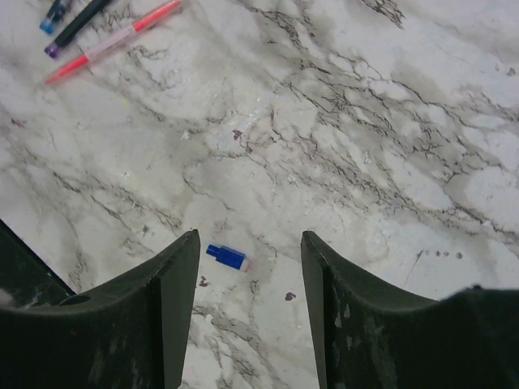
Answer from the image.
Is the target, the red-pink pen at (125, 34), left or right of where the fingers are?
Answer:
Left.
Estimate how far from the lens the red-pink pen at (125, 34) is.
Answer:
Around 26.8 cm.
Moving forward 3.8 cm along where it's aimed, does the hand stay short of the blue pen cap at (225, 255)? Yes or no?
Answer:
Yes.
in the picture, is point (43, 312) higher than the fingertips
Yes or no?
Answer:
No.
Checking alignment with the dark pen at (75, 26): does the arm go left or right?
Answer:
Left.
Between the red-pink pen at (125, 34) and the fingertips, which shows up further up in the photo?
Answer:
The red-pink pen at (125, 34).
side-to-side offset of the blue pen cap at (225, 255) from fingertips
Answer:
2.5 cm left.
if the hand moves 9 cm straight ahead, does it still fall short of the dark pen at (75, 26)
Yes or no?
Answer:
Yes.
